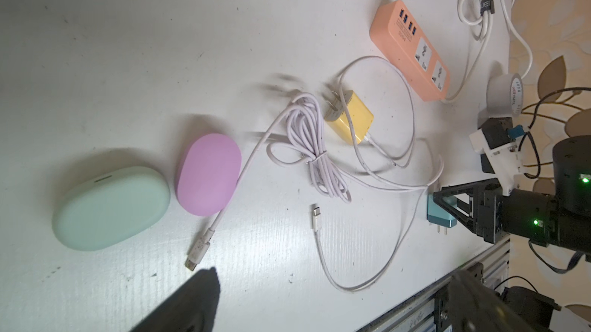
In a sideways sweep starting at the far right edge of the camera view, does the gripper line up with the teal charger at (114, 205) before or after its current spot? after
To slide the teal charger to the nearest side edge of the photo, which way should it move, left or right? left
